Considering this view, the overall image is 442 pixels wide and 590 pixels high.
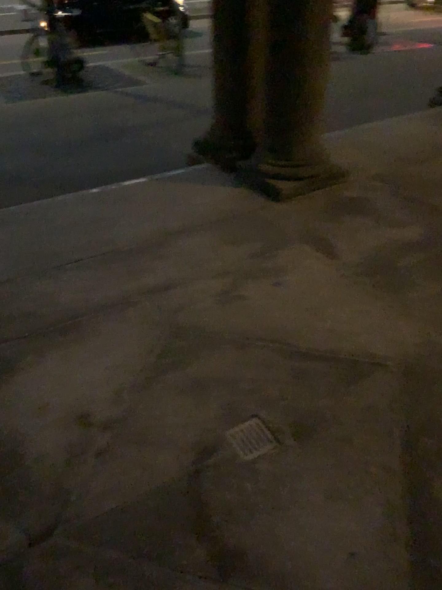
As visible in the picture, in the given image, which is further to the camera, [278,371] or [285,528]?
[278,371]

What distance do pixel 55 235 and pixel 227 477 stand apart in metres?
1.98

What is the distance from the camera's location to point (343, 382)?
191 cm

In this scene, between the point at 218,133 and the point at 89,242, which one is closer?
the point at 89,242

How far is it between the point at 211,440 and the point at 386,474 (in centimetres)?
59

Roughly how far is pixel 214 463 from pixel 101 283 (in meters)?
1.23

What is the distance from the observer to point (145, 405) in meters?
1.84

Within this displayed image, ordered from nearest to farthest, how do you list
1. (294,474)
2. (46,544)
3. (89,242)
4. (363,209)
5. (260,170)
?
(46,544)
(294,474)
(89,242)
(363,209)
(260,170)

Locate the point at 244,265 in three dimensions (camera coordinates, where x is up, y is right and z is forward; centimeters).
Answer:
(13, 13, 263)

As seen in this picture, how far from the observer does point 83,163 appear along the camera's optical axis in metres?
4.45

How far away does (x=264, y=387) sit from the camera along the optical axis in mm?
1907

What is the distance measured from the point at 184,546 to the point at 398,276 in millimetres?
1701

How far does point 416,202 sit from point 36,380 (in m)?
2.55

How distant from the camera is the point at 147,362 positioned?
6.68 feet

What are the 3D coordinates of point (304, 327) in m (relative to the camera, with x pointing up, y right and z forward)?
(-0.17, 0.38, 2.19)

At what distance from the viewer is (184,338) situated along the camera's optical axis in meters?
2.15

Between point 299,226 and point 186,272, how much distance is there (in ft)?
2.71

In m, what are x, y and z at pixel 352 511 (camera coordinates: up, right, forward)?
(-0.68, 0.40, 1.48)

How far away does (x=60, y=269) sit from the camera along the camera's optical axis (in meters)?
2.64

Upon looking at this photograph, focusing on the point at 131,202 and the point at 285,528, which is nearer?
the point at 285,528

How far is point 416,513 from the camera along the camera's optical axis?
1.47m

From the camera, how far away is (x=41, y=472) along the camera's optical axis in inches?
63.4

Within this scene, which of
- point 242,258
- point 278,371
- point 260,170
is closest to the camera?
point 278,371
